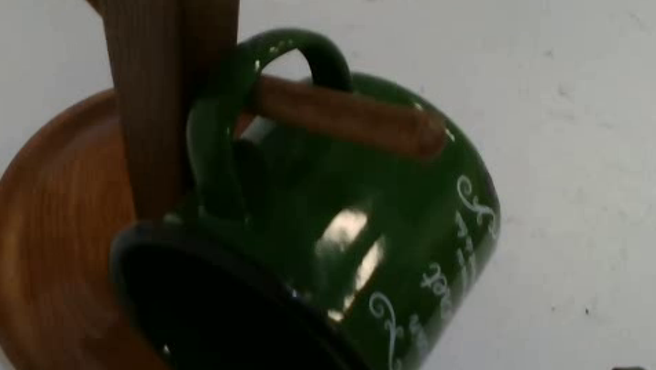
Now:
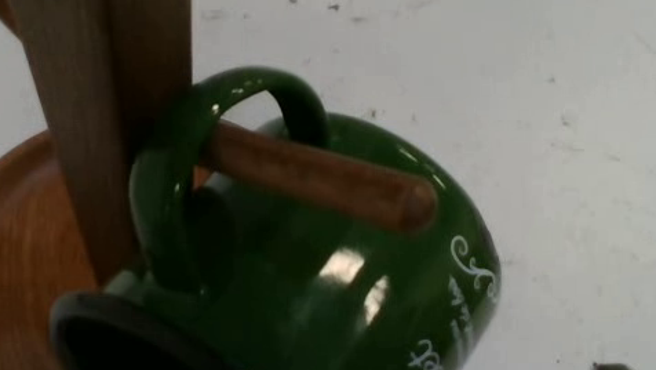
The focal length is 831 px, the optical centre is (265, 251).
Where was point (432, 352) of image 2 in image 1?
[440, 275]
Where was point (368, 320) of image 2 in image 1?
[387, 245]
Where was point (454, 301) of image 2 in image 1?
[459, 233]
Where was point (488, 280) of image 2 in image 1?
[489, 218]
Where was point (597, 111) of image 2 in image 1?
[592, 82]
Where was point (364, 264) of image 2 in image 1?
[384, 195]
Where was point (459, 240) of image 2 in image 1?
[464, 181]
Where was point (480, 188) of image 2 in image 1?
[483, 152]
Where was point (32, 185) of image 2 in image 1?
[75, 148]
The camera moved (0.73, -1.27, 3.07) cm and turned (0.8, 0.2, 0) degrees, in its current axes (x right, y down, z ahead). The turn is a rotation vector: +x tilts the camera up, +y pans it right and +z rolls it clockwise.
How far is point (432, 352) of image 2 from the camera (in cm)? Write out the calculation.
Same point in image 1: (440, 275)
Lens distortion: small
Without the rotation = (440, 275) rotated by (-0.8, -0.2, 0) degrees = (437, 287)
Shift in y = 287 - 352 = -65 px
Pixels from centre = 287 - 251 = 36 px
Depth = (focal length * move down - pixels from centre * move ahead) / shift = (831 * (-1.27) - 36 * 3.07) / (-65) = (-1055.37 - 110.52) / (-65) = -1165.89 / (-65) = 17.9 cm
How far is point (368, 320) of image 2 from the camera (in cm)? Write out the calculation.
Same point in image 1: (387, 245)
Lens distortion: small
Without the rotation = (387, 245) rotated by (-0.8, -0.2, 0) degrees = (384, 257)
Shift in y = 257 - 320 = -63 px
Pixels from centre = 257 - 251 = 6 px
Depth = (focal length * move down - pixels from centre * move ahead) / shift = (831 * (-1.27) - 6 * 3.07) / (-63) = (-1055.37 - 18.42) / (-63) = -1073.79 / (-63) = 17.0 cm
